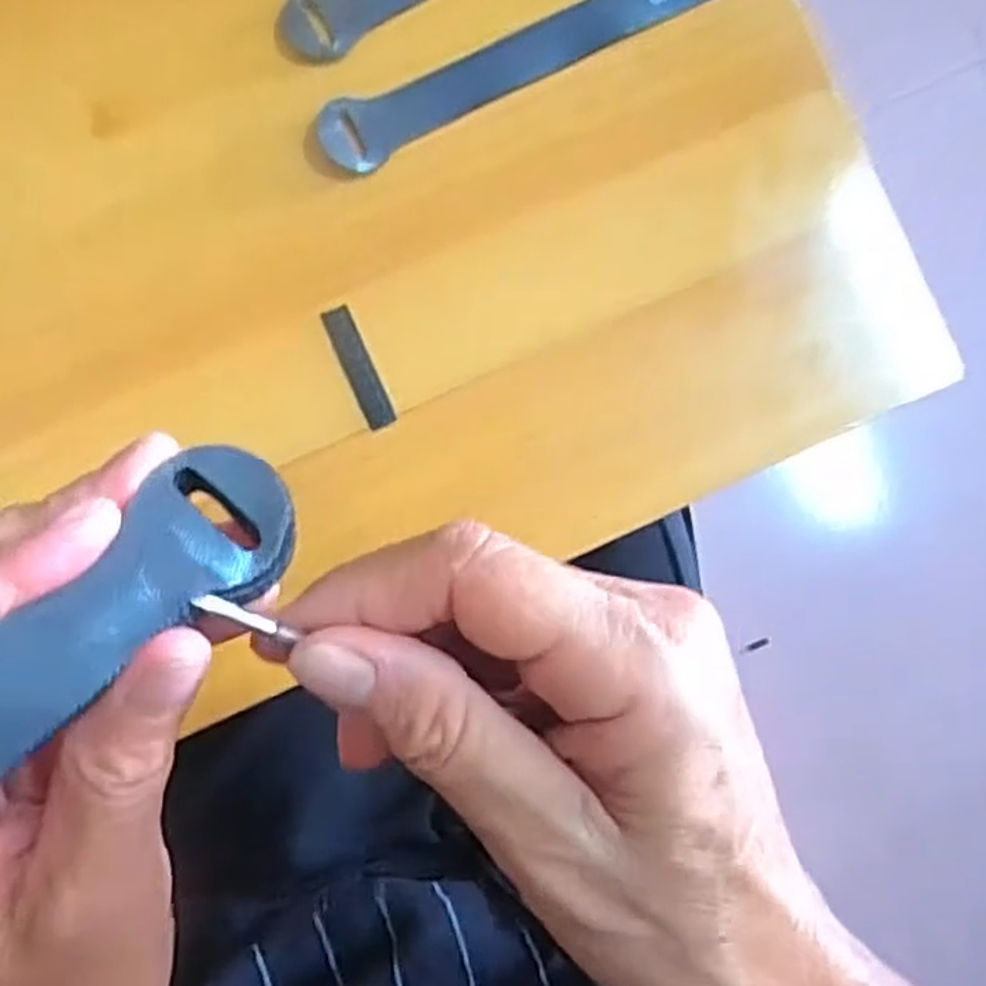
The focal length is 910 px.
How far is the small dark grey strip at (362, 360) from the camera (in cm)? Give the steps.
Opposite edges: (330, 309), (386, 428)
Real size ~ 4.8 cm
Size in pixels = sqrt((386 - 330)**2 + (428 - 309)**2) = 132 px
Depth = focal length * real size / size in pixels = 910 * 4.8 / 132 = 33.1 cm
